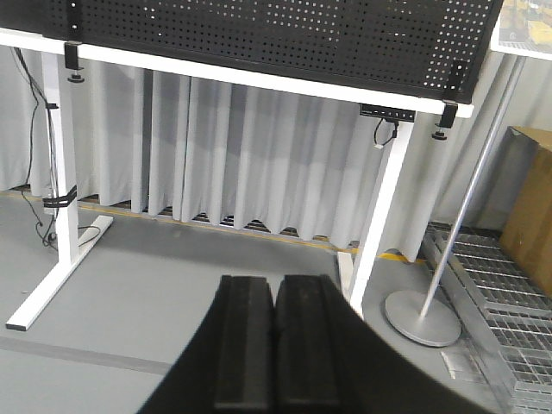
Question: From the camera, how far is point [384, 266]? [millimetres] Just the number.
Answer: 1932

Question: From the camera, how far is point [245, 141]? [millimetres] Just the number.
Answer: 1776

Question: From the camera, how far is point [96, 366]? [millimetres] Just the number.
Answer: 1221

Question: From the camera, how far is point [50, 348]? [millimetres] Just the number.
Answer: 1258

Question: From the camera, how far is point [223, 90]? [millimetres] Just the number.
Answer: 1697

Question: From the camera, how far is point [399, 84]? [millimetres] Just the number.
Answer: 1003

